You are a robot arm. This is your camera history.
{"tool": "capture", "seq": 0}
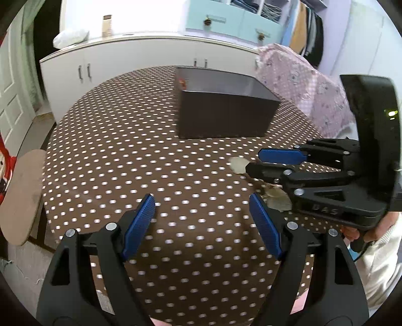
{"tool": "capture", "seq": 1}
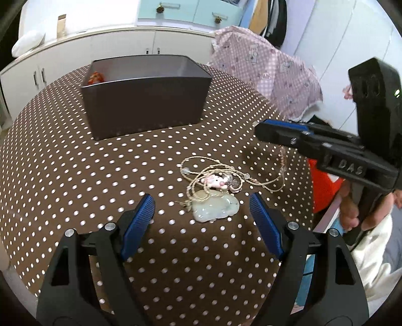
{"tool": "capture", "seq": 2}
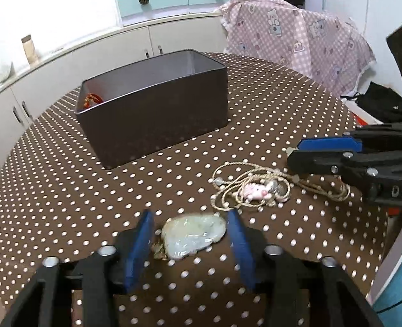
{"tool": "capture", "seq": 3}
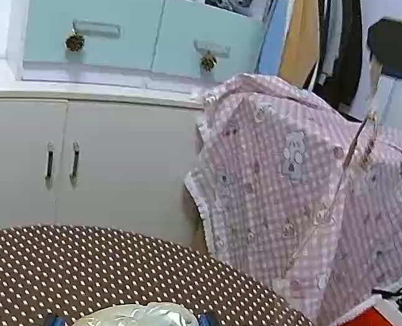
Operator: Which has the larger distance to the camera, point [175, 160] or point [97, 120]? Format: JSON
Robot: {"value": "point [175, 160]"}
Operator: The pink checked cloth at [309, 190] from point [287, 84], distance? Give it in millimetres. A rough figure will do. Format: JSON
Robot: {"value_mm": 450}
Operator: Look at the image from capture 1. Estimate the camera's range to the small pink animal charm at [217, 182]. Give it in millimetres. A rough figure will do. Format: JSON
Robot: {"value_mm": 143}
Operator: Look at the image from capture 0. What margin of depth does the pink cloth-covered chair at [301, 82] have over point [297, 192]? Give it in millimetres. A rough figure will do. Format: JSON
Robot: {"value_mm": 567}
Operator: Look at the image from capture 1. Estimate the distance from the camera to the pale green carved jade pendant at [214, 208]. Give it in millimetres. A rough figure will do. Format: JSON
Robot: {"value_mm": 127}
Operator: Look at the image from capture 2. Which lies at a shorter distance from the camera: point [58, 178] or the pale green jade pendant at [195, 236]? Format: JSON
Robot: {"value": "pale green jade pendant at [195, 236]"}
